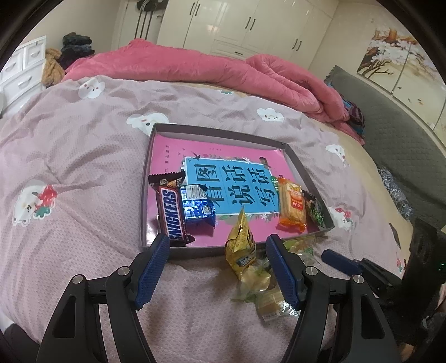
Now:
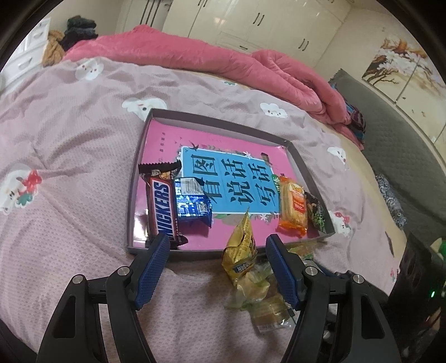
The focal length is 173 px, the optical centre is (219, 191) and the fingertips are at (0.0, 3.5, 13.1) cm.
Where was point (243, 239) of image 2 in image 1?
[240, 232]
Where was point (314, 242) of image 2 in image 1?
[313, 236]
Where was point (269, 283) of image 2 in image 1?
[270, 275]
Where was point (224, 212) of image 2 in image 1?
[227, 213]
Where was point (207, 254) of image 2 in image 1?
[212, 250]
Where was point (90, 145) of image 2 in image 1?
[101, 161]
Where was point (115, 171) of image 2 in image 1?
[126, 183]
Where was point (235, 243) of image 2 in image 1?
[234, 236]
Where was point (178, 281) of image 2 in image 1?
[187, 276]
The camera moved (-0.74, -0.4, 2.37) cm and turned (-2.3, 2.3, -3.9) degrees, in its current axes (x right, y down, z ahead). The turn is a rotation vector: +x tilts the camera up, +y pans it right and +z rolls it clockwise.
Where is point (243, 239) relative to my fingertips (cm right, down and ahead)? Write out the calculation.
In image 1: (240, 232)
Lens distortion: small
Corrected for the turn = (240, 232) rotated by (2.3, -2.3, 3.9) degrees = (230, 226)
Shift in x = 230 − 243 = -13 px
Pixels from centre = 230 − 219 = 11 px
Depth = (focal length × move right − pixels from centre × move ahead) / shift = (173 × (-0.74) − 11 × 2.37) / (-13) = (-128.02 − 26.07) / (-13) = -154.09 / (-13) = 11.9 cm
Right of the camera = (x − centre x) × depth / focal length = (243 − 219) × 11.9 / 173 = 1.7 cm
Down from the camera = (y − centre y) × depth / focal length = (239 − 191) × 11.9 / 173 = 3.3 cm
From the fingertips = (right, down, depth) − fingertips = (1.7, 3.3, 11.9) − (0.0, 3.5, 13.1) = (1.7, -0.2, -1.2) cm
Between the fingers? yes
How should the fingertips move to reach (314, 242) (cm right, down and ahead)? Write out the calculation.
In image 1: (313, 236)
Lens distortion: too large to triangulate
Estimated depth ≈ 20.3 cm
Right of the camera ≈ 13.0 cm
Down from the camera ≈ 7.0 cm
From the fingertips = (right, down, depth) − fingertips = (13.0, 7.0, 20.3) − (0.0, 3.5, 13.1) = (13.0, 3.5, 7.2) cm
Between the fingers? no
